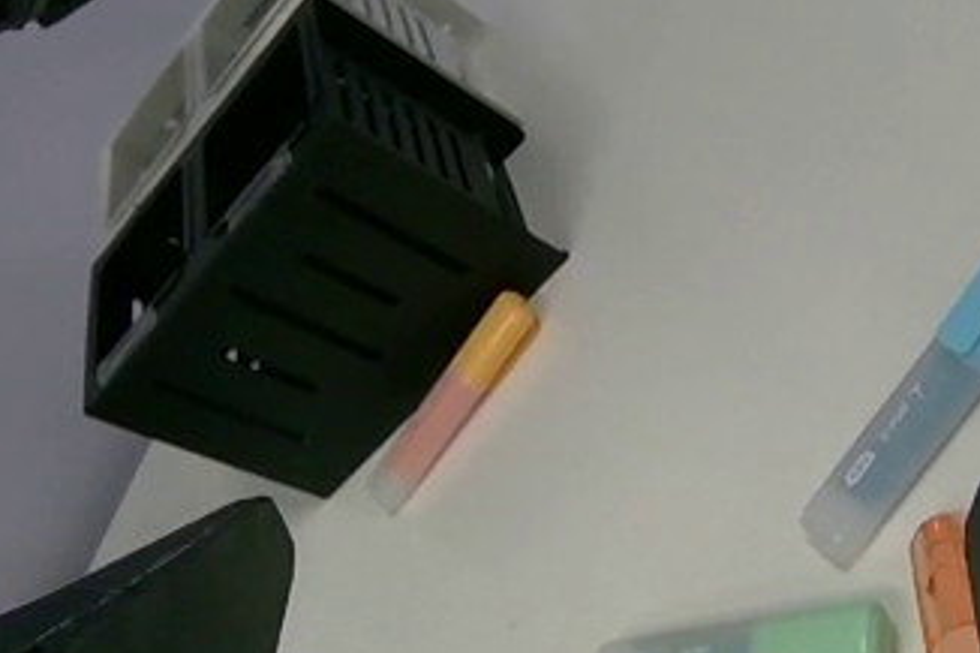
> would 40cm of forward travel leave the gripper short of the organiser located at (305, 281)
no
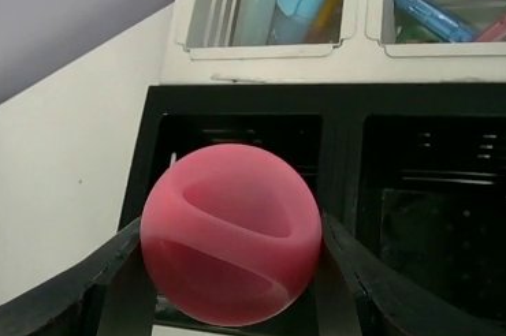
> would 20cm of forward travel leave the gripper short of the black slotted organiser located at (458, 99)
no
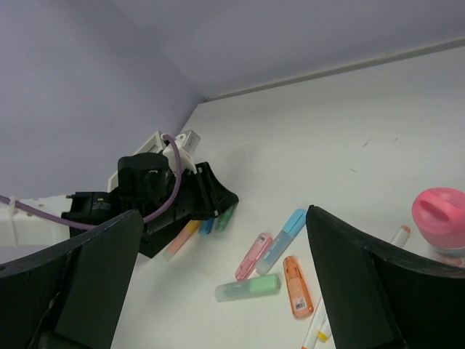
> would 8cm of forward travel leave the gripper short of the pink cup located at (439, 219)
no
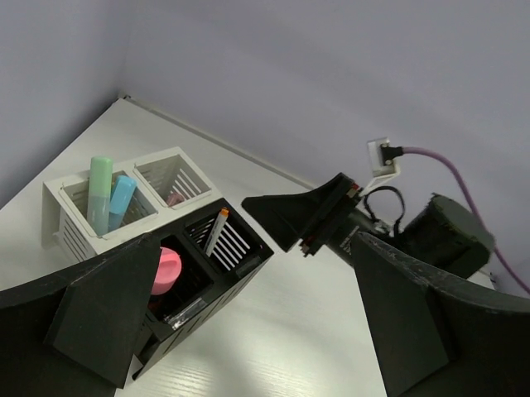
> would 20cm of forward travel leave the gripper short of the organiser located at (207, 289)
no
